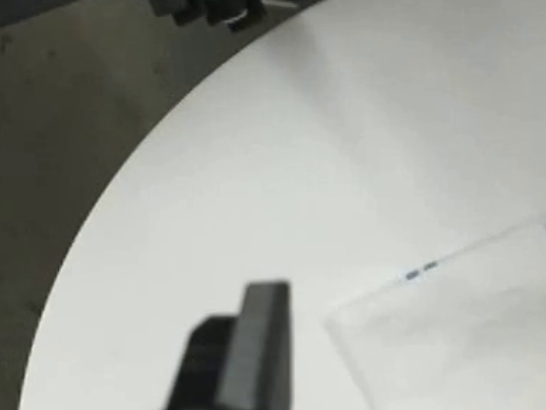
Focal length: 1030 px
Measure the straight-line distance from pixel x=294, y=253 to pixel x=284, y=64. [millimetres]
Answer:
approx. 139 mm
Measure the straight-line distance from pixel x=186, y=43 to pixel x=154, y=308. [millimetres]
Answer:
approx. 835 mm
Measure the straight-line distance from pixel x=469, y=123 to pixel x=299, y=30. [millimetres]
Answer:
approx. 138 mm
Is pixel x=294, y=253 nearer to the camera than pixel x=186, y=43, or the other way round?
Answer:
pixel x=294, y=253
i need the depth for pixel x=284, y=64
[millimetres]
Answer:
approx. 747 mm
